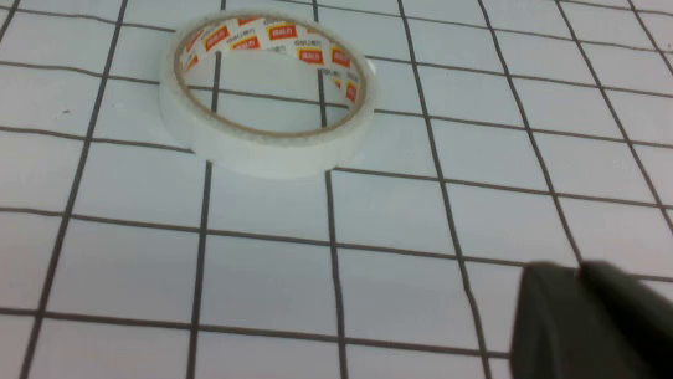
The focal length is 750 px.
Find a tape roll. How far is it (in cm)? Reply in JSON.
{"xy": [246, 149], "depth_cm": 28.6}
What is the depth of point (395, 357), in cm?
24.6
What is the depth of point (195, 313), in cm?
24.3
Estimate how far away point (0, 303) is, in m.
0.23
